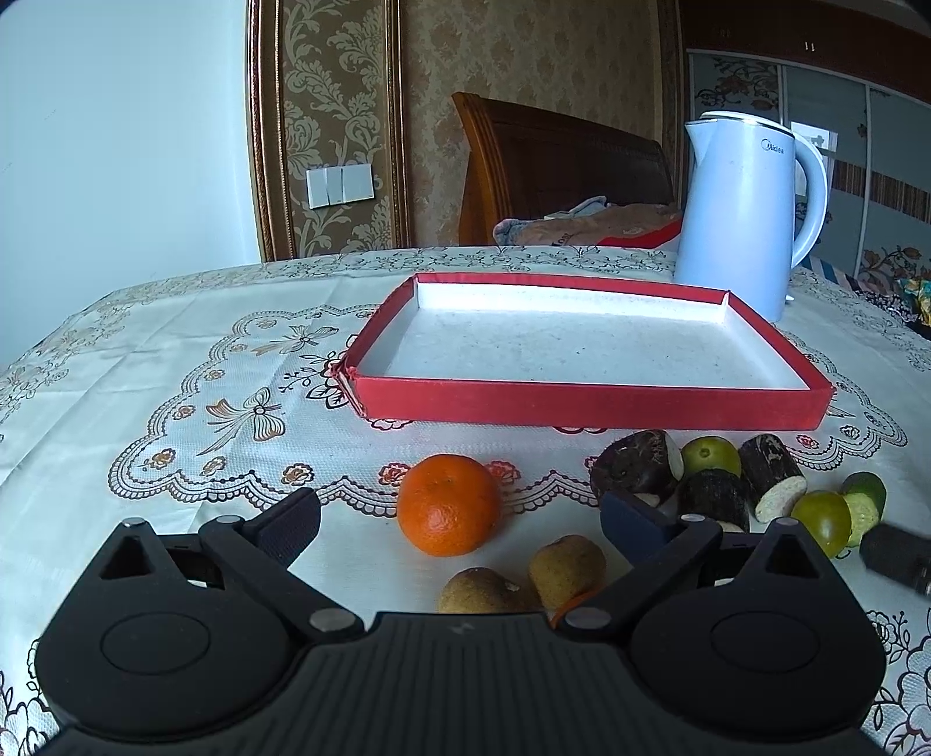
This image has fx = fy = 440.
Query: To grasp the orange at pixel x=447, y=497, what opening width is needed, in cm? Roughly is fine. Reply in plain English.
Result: The orange at pixel x=447, y=497 is approximately 4 cm in width.
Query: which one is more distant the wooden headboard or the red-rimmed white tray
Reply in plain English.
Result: Depth comparison of the wooden headboard and the red-rimmed white tray: the farther is the wooden headboard.
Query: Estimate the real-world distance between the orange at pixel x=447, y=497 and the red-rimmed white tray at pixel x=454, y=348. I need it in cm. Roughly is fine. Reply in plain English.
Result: The straight-line distance between the orange at pixel x=447, y=497 and the red-rimmed white tray at pixel x=454, y=348 is 19 cm.
